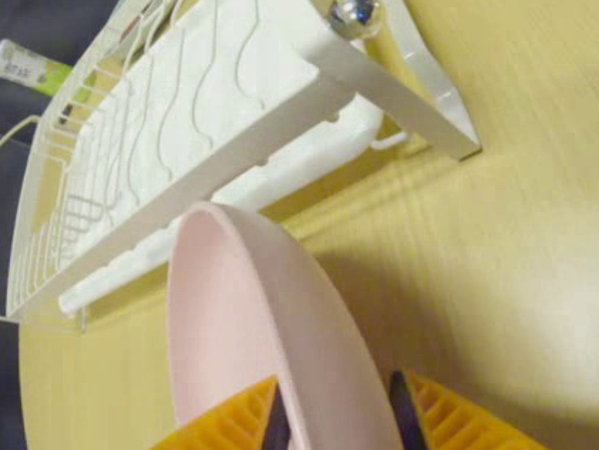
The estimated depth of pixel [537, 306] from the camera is 0.14 meters.
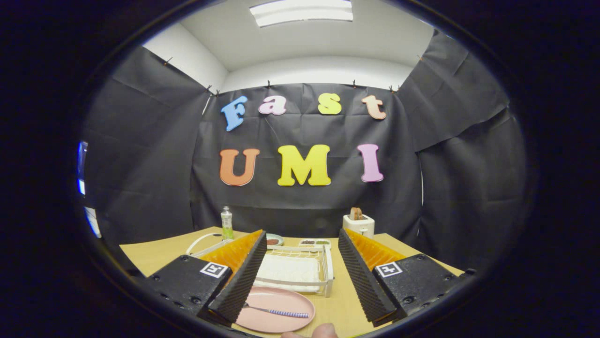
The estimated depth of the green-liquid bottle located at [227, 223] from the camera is 0.66 meters.
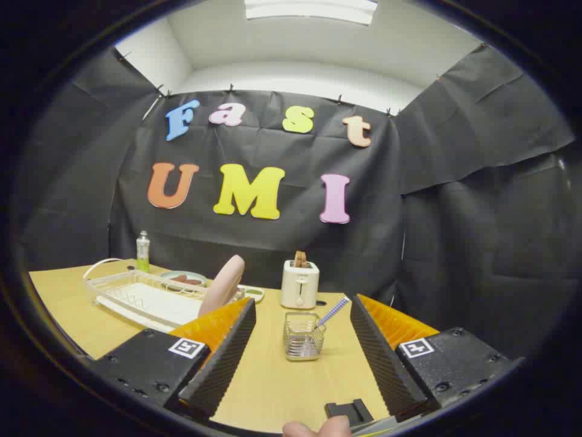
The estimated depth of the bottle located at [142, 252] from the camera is 0.63 meters.
